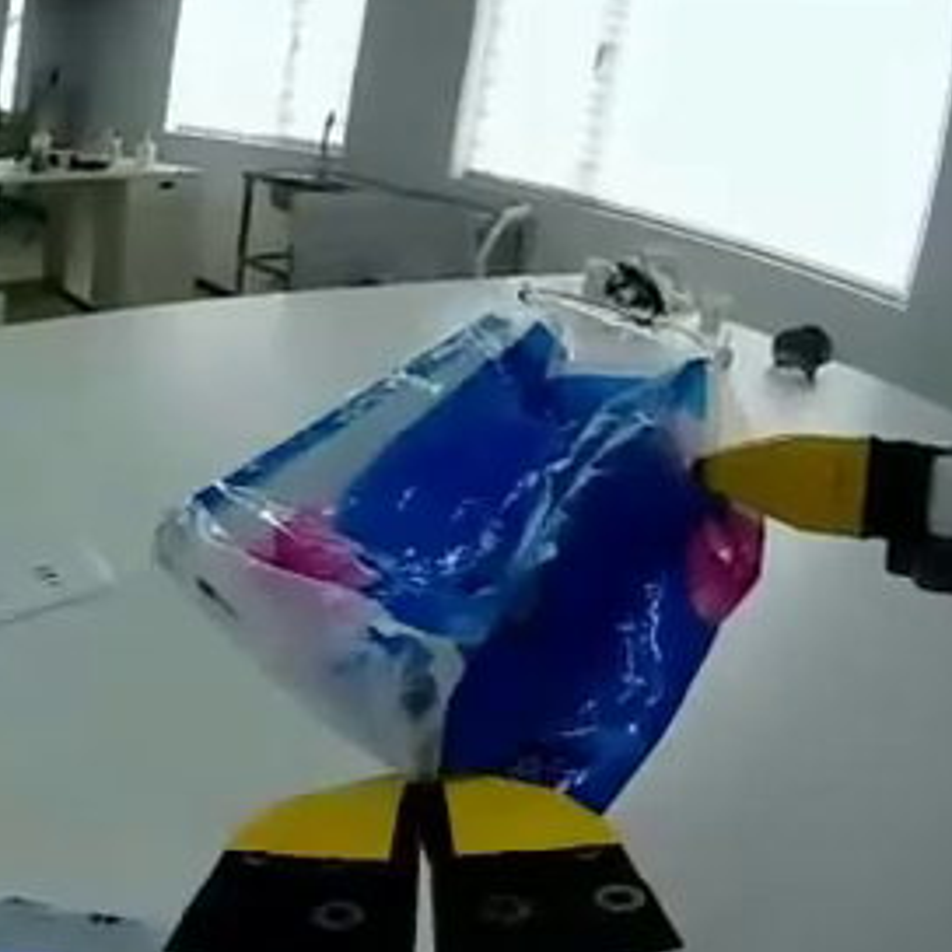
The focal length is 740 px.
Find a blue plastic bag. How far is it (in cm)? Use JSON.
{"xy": [488, 561], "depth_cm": 14.4}
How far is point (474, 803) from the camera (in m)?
0.10
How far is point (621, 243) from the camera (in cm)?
234.6
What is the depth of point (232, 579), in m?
0.14
